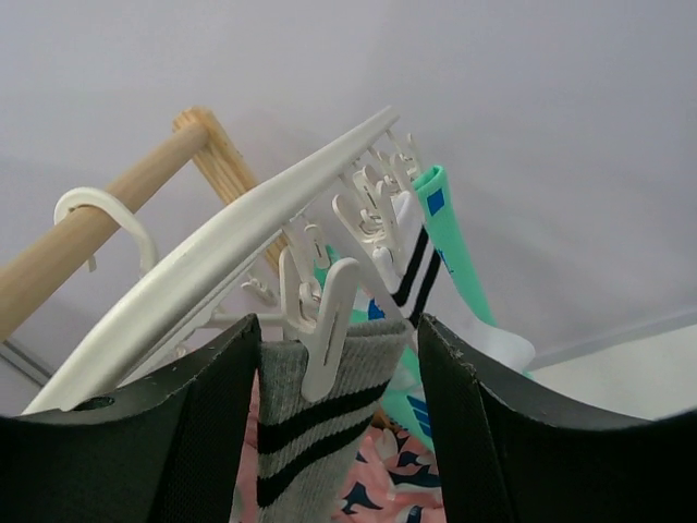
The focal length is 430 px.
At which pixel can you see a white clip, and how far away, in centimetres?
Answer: (327,321), 14.2 cm
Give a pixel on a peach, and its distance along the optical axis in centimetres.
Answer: no peach in this image
